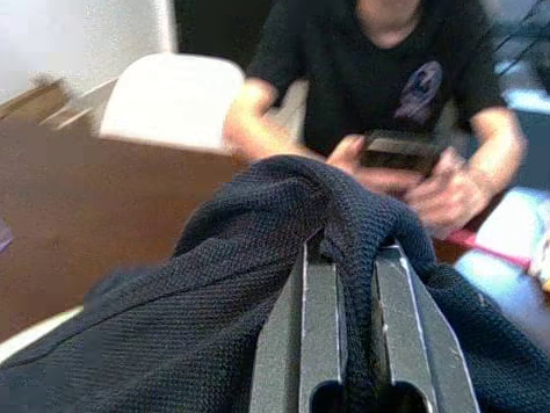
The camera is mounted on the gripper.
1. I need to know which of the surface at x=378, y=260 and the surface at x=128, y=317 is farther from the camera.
The surface at x=128, y=317 lies farther out.
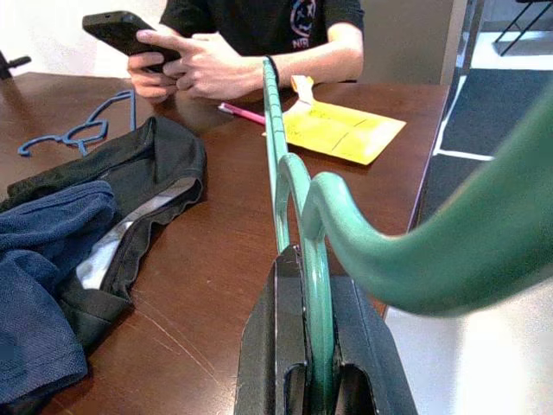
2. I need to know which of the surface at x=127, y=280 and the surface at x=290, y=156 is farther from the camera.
The surface at x=127, y=280 lies farther out.
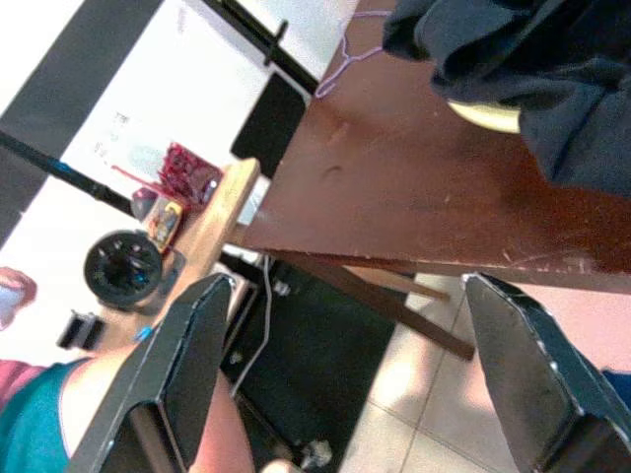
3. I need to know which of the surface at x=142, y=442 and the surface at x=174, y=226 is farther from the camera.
The surface at x=174, y=226 lies farther out.
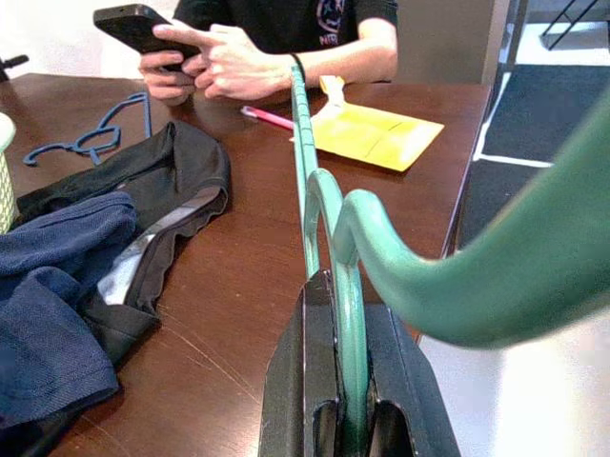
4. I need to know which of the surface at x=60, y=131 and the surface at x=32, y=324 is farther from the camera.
The surface at x=60, y=131 lies farther out.
